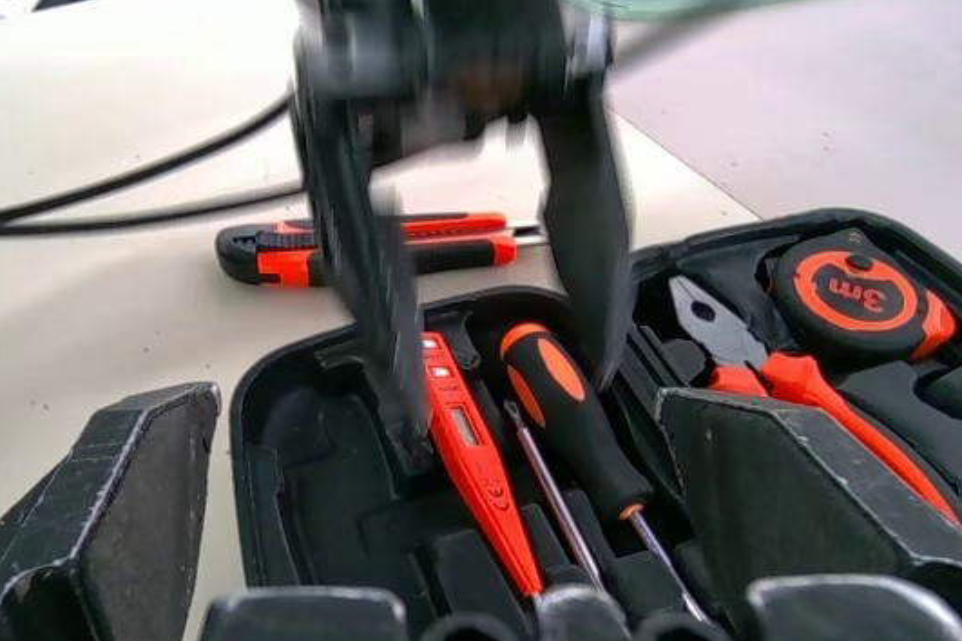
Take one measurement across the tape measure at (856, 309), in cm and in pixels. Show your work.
True size ~ 6.2 cm
Opposite edges: (788, 252), (915, 360)
Size in pixels = sqrt((915 - 788)**2 + (360 - 252)**2) = 167 px
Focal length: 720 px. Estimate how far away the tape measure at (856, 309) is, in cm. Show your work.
Depth = focal length * true size / size in pixels = 720 * 6.2 / 167 = 26.7 cm
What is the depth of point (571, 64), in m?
0.17
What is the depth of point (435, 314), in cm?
28.3
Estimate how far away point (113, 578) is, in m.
0.06
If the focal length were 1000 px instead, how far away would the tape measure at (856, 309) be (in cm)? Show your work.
Depth = focal length * true size / size in pixels = 1000 * 6.2 / 167 = 37.1 cm
